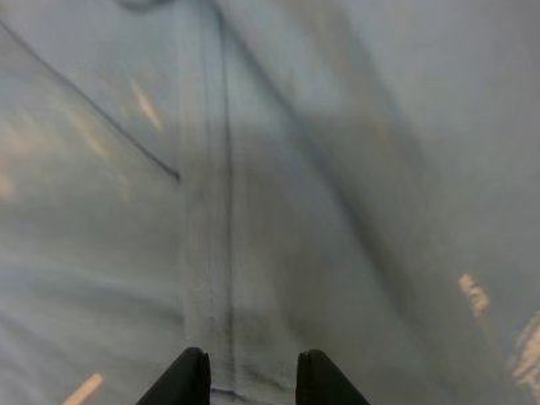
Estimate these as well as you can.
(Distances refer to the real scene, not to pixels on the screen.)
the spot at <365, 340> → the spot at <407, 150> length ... 5.9cm
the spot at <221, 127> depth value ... 13.7cm
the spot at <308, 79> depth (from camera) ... 13.6cm
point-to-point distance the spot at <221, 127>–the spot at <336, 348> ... 7.7cm
